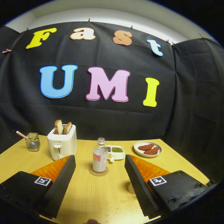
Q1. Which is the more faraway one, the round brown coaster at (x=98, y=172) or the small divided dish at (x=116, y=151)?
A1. small divided dish

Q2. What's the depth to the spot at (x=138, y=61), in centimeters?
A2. 81.5

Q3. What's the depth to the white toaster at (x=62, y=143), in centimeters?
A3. 38.1

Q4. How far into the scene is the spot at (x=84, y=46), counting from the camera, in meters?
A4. 0.666

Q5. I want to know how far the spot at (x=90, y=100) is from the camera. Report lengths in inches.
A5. 29.9

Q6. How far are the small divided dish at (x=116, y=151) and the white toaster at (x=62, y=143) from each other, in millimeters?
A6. 325

